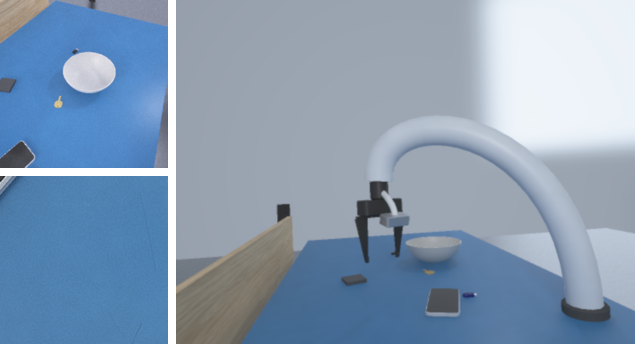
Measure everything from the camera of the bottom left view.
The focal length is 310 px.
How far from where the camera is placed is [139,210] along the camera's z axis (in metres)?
0.180

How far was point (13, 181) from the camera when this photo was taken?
0.194 meters

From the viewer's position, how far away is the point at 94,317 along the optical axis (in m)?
0.199

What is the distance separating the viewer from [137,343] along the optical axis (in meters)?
0.197
